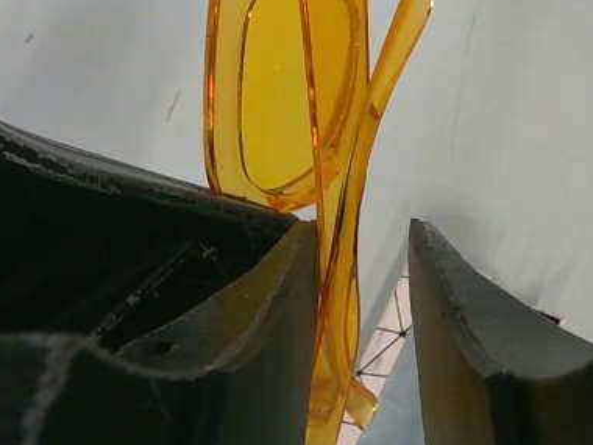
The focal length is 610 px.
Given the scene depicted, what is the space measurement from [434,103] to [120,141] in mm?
232

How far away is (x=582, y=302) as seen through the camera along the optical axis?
14.67 inches

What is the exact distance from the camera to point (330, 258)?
0.153m

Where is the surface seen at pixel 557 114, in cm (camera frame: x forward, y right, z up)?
(39.4, 17.8, 7.3)

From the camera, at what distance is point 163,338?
8.4 cm

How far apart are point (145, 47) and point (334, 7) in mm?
366

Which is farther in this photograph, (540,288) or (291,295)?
(540,288)

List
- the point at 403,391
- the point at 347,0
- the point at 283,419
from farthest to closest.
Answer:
1. the point at 403,391
2. the point at 347,0
3. the point at 283,419

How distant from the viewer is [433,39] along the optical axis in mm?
423

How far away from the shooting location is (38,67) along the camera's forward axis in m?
0.492

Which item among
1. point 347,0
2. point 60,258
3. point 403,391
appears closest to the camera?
point 60,258

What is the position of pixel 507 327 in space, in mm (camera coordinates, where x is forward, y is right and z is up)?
(83, 29, -14)

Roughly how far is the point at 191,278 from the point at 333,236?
0.035 meters

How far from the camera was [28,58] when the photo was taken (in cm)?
49.6

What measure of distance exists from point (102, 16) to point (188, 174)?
0.154 metres

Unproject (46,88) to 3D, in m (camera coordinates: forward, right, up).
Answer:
(0.488, -0.193, 0.105)

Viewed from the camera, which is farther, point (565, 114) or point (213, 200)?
point (565, 114)

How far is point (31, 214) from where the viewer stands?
114mm

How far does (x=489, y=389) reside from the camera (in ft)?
0.177

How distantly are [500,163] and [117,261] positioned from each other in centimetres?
32.5

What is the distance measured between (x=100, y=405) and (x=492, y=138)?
397 millimetres

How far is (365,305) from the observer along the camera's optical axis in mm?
405
